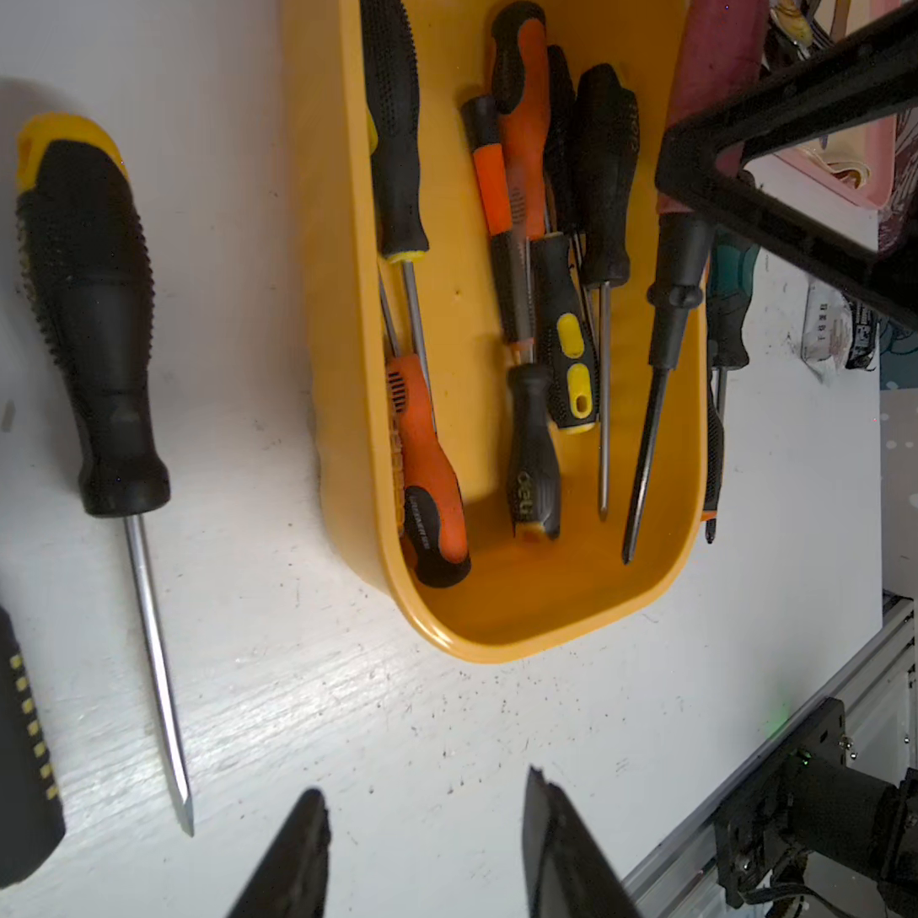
Q1. What tool-frame translation puts the tip on the dark red handle @ <716, 81>?
A. left: 3 in, up: 4 in and forward: 4 in B. right: 3 in, down: 4 in and forward: 4 in C. left: 3 in, down: 4 in and forward: 4 in D. right: 3 in, up: 4 in and forward: 4 in
A1. D.

